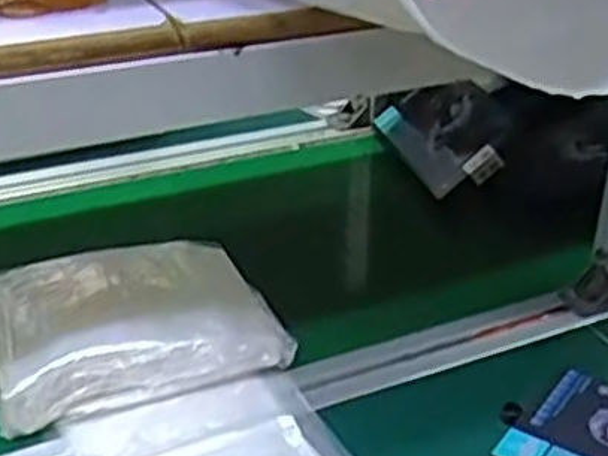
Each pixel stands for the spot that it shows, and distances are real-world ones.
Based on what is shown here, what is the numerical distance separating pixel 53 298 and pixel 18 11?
0.185 metres

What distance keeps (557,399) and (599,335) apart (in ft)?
0.537

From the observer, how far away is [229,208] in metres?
1.184

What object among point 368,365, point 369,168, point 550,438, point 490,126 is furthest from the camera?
point 369,168

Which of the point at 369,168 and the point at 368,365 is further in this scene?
the point at 369,168

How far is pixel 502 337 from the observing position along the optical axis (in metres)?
0.653

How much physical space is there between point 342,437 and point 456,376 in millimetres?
106

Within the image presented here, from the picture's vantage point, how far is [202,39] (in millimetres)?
481

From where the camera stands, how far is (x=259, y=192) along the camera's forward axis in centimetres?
113.6

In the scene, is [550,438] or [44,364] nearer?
[550,438]

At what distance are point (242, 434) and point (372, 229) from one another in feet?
1.596

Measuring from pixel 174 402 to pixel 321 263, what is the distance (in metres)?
0.538

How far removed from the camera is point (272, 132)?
0.971 metres

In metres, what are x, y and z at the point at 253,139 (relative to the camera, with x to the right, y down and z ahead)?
(-0.051, -0.088, 0.969)

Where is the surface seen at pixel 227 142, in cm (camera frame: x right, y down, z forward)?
(-7.7, -8.6, 97.7)

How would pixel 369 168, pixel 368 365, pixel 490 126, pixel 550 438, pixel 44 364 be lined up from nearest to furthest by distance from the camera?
pixel 550 438 → pixel 44 364 → pixel 368 365 → pixel 490 126 → pixel 369 168

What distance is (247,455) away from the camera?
1.778 feet

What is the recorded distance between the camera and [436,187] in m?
0.817

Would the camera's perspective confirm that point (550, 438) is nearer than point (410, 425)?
Yes

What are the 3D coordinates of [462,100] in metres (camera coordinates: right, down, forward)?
(0.139, -0.111, 0.849)

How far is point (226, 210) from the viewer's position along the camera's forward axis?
118.9 cm

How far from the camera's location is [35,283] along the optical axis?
0.621 meters

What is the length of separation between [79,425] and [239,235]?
2.099 ft
